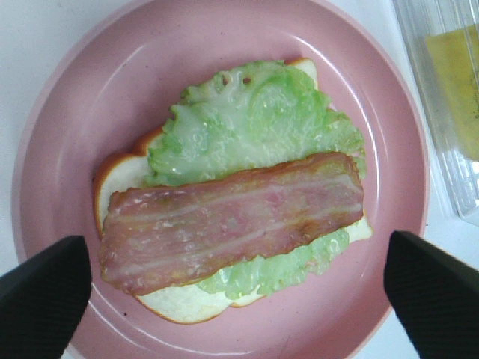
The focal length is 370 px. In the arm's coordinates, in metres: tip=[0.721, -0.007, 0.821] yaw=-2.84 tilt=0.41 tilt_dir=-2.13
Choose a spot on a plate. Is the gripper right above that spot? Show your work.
Plate: at (110, 91)
Spot straight below the gripper: (201, 221)
Offset right in the picture ≈ -0.037 m
Offset up in the picture ≈ 0.059 m
Picture right, in the arm's axes = (cos(yaw), sin(yaw)) = (cos(-2.84), sin(-2.84)) = (-0.955, -0.297)
Picture up, in the arm's axes = (-sin(yaw), cos(yaw)) = (0.297, -0.955)
Move = offset right * picture right + offset up * picture up = -0.037 * (-0.955, -0.297) + 0.059 * (0.297, -0.955) = (0.053, -0.045) m
Target = tip + move = (0.721, -0.007) + (0.053, -0.045) = (0.774, -0.052) m
Distance to move = sqrt(0.053^2 + (-0.045)^2) = 0.070 m
Lined up (within 0.02 m)? 0.070 >= 0.02, so no
